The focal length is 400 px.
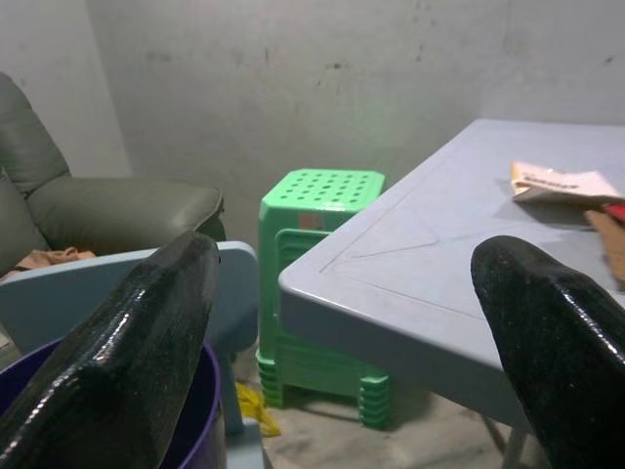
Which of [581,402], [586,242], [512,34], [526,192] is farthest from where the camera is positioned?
[512,34]

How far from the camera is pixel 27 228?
3.249ft

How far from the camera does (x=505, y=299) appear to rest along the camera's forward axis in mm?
84

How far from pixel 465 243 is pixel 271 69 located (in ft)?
2.927

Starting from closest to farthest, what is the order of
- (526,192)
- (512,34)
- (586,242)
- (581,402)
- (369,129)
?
(581,402) → (586,242) → (526,192) → (512,34) → (369,129)

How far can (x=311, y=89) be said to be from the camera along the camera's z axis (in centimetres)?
103.6

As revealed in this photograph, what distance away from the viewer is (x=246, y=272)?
58.5 centimetres

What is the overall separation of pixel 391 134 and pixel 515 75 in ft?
0.954

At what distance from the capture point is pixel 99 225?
3.019 ft

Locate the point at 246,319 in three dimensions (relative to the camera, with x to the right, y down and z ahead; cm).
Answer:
(-10.0, 13.5, 61.0)

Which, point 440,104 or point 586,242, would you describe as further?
point 440,104

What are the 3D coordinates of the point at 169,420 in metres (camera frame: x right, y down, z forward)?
(-0.026, 0.034, 0.071)

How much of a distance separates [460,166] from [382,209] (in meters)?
0.208

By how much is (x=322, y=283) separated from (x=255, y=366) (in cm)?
95.0

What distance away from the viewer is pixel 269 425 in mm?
1004

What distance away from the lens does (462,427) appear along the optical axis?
94.9 cm

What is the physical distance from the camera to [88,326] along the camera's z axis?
60 millimetres

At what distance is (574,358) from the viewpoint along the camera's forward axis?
0.211ft

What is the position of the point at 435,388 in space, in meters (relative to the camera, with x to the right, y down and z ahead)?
(0.075, 0.096, 0.242)

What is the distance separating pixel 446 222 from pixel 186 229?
62.7cm

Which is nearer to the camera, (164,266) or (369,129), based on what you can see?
(164,266)

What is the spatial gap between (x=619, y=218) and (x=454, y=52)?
2.216ft

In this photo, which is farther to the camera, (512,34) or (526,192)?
(512,34)
